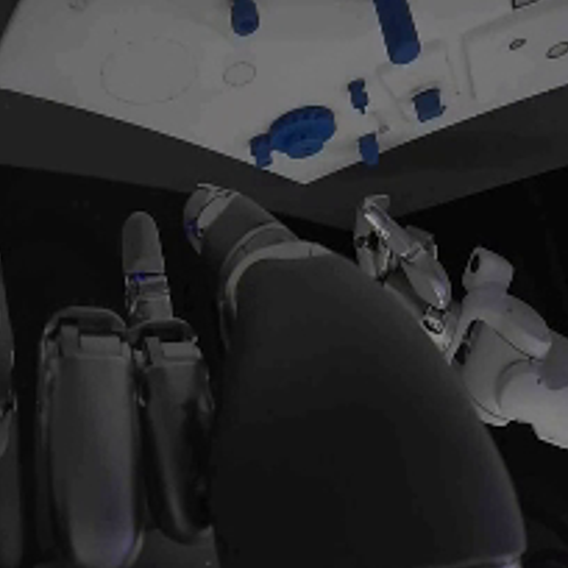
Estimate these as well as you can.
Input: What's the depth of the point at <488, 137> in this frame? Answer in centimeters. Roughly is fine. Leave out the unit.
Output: 46
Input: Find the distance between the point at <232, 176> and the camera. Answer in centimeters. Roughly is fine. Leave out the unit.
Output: 43
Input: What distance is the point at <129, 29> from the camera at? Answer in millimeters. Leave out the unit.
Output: 172
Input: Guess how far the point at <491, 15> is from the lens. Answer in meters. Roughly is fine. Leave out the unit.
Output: 0.22
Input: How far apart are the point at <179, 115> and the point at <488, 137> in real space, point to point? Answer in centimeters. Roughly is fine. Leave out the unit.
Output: 41
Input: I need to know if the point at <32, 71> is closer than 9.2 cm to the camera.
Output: No
